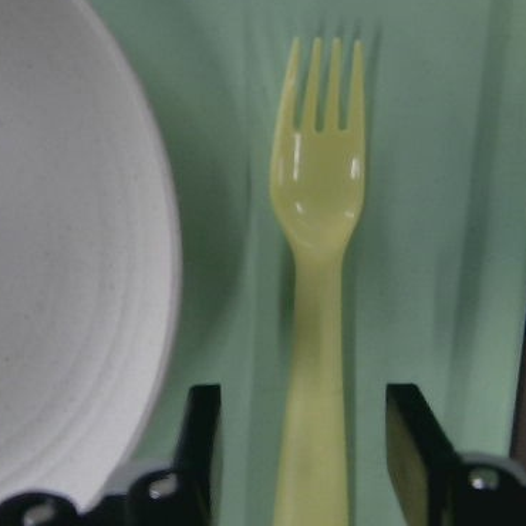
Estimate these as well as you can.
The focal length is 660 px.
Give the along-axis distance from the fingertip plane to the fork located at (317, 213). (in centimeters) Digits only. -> 2
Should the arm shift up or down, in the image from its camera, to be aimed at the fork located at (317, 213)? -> up
